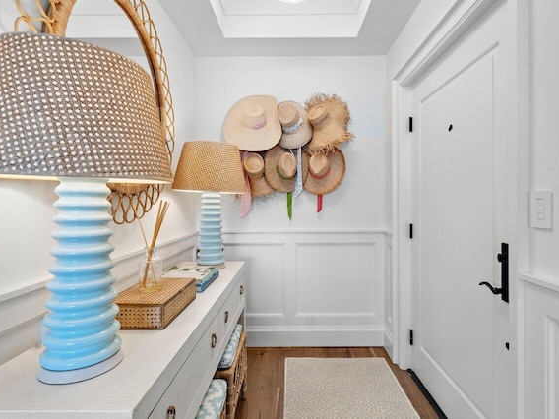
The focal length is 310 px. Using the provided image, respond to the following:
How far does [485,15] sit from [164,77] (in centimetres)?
153

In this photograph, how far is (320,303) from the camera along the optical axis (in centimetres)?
247

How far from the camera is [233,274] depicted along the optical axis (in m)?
1.72

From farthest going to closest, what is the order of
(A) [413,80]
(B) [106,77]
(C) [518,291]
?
(A) [413,80] → (C) [518,291] → (B) [106,77]

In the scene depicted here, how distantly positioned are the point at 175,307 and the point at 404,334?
66.1 inches

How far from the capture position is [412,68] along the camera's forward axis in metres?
1.91

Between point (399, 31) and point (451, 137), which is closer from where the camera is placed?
point (451, 137)

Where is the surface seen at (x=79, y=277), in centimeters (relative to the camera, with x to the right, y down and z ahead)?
(-45, 15, 71)

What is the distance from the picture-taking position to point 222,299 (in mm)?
1417

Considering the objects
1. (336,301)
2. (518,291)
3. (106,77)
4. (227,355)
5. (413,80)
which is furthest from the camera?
(336,301)

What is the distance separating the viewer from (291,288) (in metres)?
2.47

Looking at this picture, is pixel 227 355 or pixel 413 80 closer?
pixel 227 355

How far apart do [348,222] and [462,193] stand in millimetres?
1015

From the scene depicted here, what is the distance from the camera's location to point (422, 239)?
1.94m

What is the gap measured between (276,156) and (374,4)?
1121 millimetres

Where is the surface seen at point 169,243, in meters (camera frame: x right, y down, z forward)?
(-0.65, 0.20, 1.87)

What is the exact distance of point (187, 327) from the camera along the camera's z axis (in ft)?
3.32

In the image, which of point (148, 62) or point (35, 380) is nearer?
point (35, 380)

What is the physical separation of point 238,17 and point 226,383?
2.21 m

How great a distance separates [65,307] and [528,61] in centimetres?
149

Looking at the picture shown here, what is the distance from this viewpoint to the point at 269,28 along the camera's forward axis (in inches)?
85.0

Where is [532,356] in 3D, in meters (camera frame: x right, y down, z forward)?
(0.81, 0.47, 0.98)

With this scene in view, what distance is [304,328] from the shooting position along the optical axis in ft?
8.12
